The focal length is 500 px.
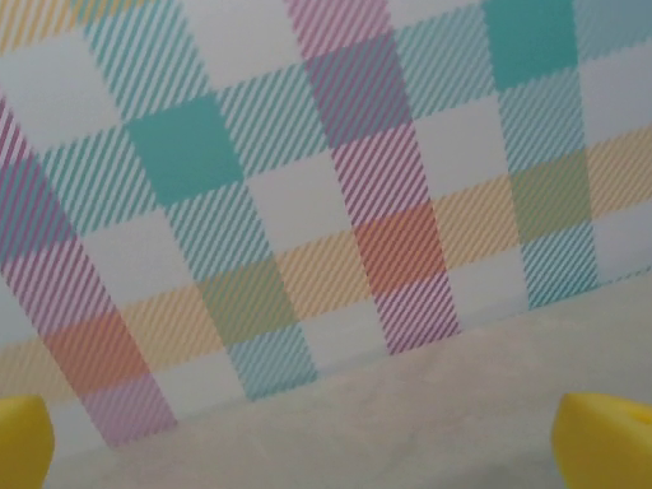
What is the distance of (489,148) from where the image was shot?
1.714ft

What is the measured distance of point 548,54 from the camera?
1.627 ft

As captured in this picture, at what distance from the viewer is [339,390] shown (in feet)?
1.845

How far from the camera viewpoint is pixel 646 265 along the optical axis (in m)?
0.614

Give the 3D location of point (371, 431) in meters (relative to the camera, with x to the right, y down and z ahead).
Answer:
(0.044, 0.184, 0.500)

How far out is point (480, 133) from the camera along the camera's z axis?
514 mm

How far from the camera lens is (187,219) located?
0.493m

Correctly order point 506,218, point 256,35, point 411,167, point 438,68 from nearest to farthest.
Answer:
point 256,35, point 438,68, point 411,167, point 506,218

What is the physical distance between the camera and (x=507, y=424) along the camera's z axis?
1.524 feet

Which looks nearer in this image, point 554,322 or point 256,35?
point 256,35

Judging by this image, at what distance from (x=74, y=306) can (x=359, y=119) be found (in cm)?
34.9

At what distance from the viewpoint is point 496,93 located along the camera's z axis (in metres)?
0.501

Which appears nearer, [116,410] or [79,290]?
[79,290]

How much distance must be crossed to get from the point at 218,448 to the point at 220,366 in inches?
3.43

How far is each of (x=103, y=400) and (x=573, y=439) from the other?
1.866 feet

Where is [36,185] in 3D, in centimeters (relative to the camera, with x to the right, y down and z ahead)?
(-27.3, -5.6, 45.3)

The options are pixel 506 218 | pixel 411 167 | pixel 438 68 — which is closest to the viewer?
pixel 438 68

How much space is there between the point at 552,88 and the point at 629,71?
8.4cm

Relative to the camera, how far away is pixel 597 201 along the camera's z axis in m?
0.570

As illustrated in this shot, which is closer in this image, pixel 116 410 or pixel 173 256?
pixel 173 256

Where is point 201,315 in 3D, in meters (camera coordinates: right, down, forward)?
(-0.135, 0.076, 0.537)

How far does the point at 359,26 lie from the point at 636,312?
411mm

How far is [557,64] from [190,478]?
0.556 metres
